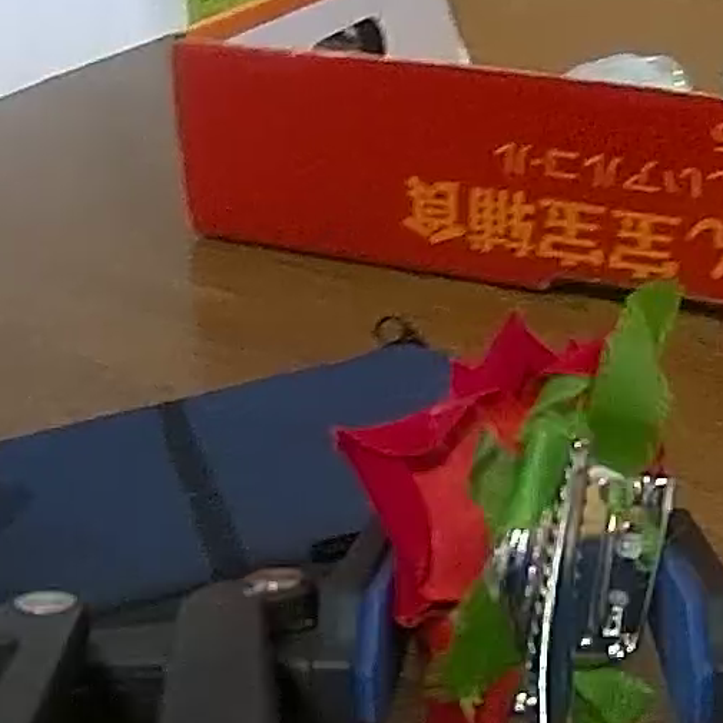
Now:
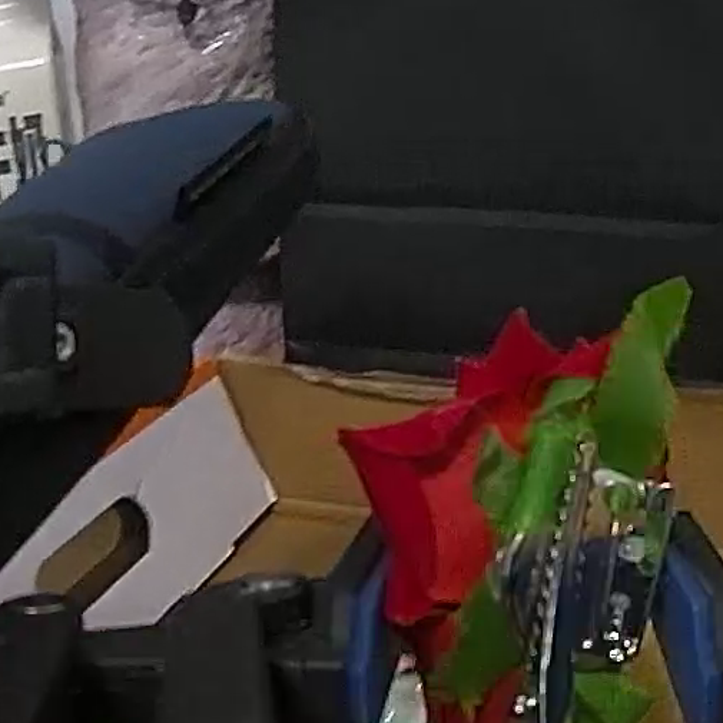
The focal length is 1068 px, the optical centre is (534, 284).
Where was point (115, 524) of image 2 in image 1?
[356, 45]
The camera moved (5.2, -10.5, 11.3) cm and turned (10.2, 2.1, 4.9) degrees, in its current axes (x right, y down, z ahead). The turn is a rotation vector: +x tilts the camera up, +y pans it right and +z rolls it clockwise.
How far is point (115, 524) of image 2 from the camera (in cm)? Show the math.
In image 1: (356, 45)
Lens distortion: too large to triangulate
Depth ≈ 36.7 cm
